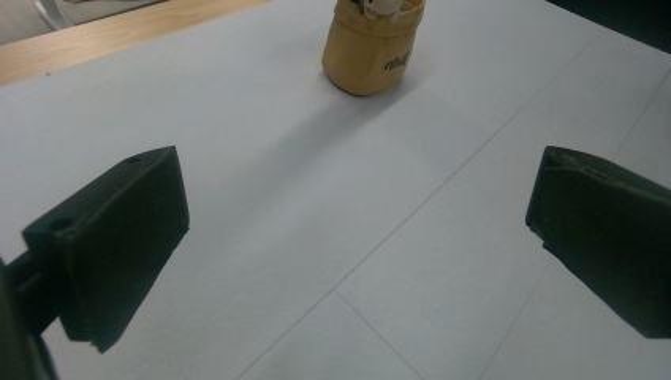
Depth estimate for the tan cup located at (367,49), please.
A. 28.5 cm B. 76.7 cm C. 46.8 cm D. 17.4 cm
A
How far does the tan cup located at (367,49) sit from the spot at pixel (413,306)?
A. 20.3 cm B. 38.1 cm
A
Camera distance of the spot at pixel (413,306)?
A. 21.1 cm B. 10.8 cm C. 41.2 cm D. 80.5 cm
A
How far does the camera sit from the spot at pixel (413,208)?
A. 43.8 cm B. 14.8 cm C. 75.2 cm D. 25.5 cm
D
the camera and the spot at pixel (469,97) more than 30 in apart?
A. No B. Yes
A
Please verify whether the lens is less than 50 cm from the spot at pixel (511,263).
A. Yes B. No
A
